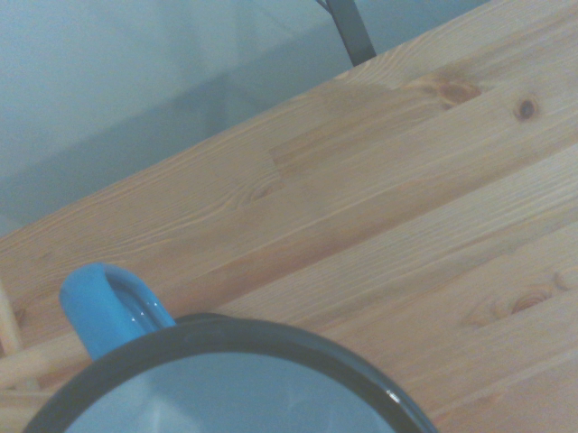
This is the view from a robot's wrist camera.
From where the picture was taken, the point at (181, 315) is about 49.6 cm away.
The camera is separated from the tabletop planks at (407, 198) by 48.5 cm.
The range from the camera to the point at (306, 142) is 52.6 cm.
The tabletop planks at (407, 198) and the point at (575, 234) sit about 13.5 cm from each other.
Straight-line distance, the point at (306, 142) to the point at (70, 115): 46.3 cm.
The vector from the point at (536, 238) to the point at (175, 35) has a length of 57.0 cm.
